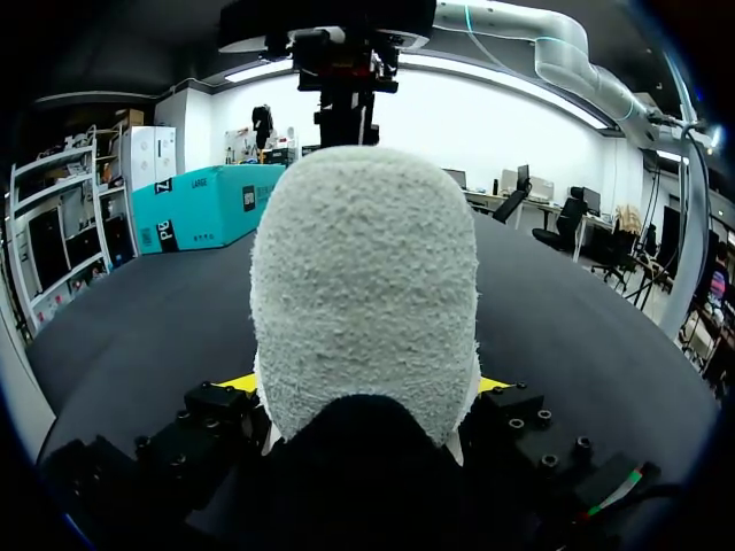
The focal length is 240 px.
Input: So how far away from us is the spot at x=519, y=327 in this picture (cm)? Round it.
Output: It's 18 cm away.
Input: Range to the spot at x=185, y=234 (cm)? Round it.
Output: I'd say 38 cm.
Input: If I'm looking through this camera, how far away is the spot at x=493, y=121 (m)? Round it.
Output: It's roughly 2.56 m from the lens.
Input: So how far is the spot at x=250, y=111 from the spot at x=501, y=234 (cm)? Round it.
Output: They're about 374 cm apart.
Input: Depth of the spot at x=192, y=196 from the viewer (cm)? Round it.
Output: Depth: 35 cm.
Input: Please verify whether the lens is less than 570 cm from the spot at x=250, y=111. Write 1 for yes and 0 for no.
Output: 1
